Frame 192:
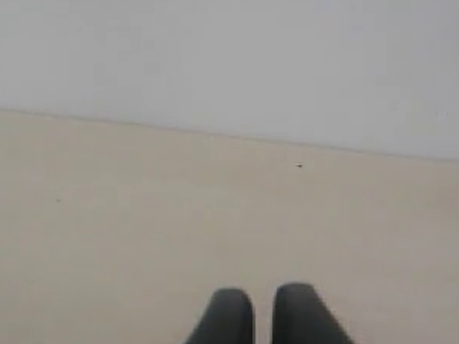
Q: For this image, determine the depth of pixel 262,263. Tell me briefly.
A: The camera is separated from pixel 262,263 by 50.8 cm.
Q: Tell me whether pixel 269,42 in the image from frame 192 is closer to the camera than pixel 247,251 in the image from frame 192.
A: no
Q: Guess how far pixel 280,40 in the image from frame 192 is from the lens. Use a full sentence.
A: Pixel 280,40 in the image from frame 192 lies at roughly 65.2 cm from the camera.
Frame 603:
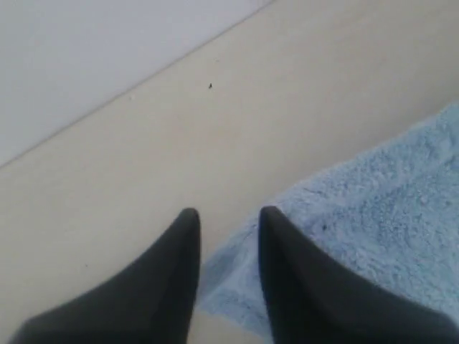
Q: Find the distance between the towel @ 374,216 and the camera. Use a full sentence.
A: Seen from the camera, the towel @ 374,216 lies at a depth of 24.5 cm.
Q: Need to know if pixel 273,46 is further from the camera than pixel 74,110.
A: no
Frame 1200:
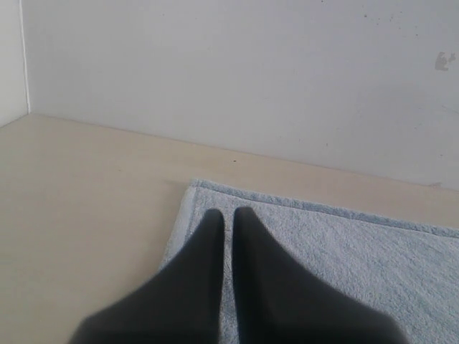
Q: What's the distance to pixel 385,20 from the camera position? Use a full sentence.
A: Relative to the camera, pixel 385,20 sits at a depth of 56.9 cm.
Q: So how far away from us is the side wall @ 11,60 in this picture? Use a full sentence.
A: Measured from the camera, the side wall @ 11,60 is 63.7 cm away.
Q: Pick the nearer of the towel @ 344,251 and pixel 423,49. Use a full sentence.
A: Of the towel @ 344,251 and pixel 423,49, the one in front from the camera's view is the towel @ 344,251.
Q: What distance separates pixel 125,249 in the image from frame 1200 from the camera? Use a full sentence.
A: The range from the camera to pixel 125,249 in the image from frame 1200 is 40.4 cm.
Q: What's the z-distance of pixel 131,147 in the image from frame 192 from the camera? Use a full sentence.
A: From the lens, pixel 131,147 in the image from frame 192 is about 67.2 cm away.
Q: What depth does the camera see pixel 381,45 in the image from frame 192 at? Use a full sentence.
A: Pixel 381,45 in the image from frame 192 lies at roughly 64.0 cm from the camera.
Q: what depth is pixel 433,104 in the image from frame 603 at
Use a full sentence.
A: The distance between the lens and pixel 433,104 in the image from frame 603 is 24.8 cm.
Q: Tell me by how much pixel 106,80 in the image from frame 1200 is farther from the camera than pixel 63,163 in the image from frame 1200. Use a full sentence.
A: Pixel 106,80 in the image from frame 1200 sits deeper in the scene than pixel 63,163 in the image from frame 1200, by 10.8 cm.
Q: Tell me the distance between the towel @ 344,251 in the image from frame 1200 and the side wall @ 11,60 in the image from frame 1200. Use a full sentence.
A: distance from the towel @ 344,251 in the image from frame 1200 to the side wall @ 11,60 in the image from frame 1200 is roughly 63.9 cm
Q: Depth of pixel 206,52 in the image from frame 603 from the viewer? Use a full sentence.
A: The estimated depth of pixel 206,52 in the image from frame 603 from the camera is 35.1 cm.
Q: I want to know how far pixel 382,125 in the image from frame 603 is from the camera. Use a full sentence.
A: Pixel 382,125 in the image from frame 603 lies at roughly 25.9 cm from the camera.
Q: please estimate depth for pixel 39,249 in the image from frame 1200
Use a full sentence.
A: The estimated depth of pixel 39,249 in the image from frame 1200 from the camera is 38.5 cm.
